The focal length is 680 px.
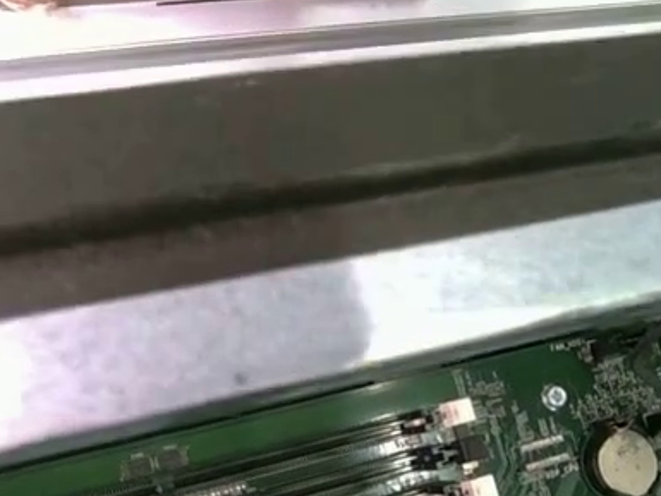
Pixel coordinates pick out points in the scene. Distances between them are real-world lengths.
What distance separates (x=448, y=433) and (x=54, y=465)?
102 millimetres

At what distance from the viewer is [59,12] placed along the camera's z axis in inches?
8.99

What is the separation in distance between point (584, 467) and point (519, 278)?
0.182m

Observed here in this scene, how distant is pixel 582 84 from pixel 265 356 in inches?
1.09

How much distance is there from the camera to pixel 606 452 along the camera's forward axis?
19.9 centimetres

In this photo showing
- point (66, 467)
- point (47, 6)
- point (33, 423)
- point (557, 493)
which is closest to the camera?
point (33, 423)

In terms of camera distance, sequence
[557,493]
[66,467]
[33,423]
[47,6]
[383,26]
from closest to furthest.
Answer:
[33,423] → [66,467] → [557,493] → [47,6] → [383,26]

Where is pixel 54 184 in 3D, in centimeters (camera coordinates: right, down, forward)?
(-1.4, -0.3, 3.5)

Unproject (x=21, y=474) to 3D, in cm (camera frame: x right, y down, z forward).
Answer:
(-7.7, 5.6, 16.1)

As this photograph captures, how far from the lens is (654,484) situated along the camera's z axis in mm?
206

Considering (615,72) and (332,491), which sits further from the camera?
(332,491)

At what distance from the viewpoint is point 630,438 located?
7.96 inches

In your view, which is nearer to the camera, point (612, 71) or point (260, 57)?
point (612, 71)

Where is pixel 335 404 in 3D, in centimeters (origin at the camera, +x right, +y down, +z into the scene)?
(0.1, 4.3, 18.6)

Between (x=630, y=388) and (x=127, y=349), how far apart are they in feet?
0.694

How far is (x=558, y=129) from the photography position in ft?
0.147

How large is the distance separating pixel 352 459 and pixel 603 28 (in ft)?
0.681

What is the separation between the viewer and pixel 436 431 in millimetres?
181

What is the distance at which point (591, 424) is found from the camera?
207mm

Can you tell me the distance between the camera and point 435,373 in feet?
0.651

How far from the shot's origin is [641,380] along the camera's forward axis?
0.711 ft

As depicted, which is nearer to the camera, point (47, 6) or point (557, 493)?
point (557, 493)
